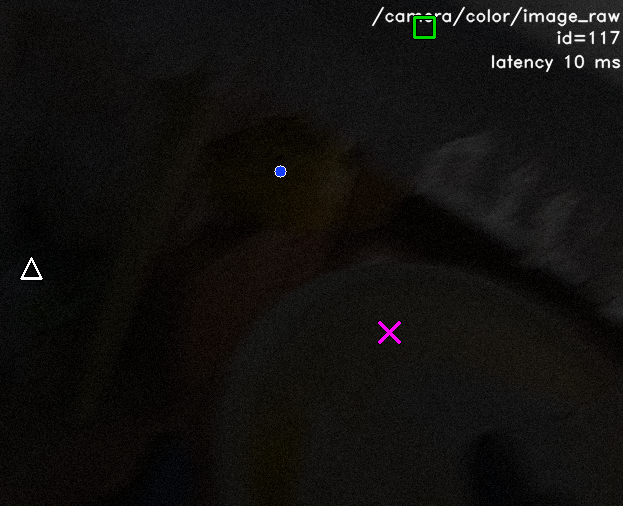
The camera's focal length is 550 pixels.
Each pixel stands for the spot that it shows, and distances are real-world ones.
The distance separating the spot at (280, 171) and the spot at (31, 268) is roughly 369 millimetres.
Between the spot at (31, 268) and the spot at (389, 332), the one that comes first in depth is the spot at (389, 332).
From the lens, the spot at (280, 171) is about 725 millimetres away.
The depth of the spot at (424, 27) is 283 millimetres.
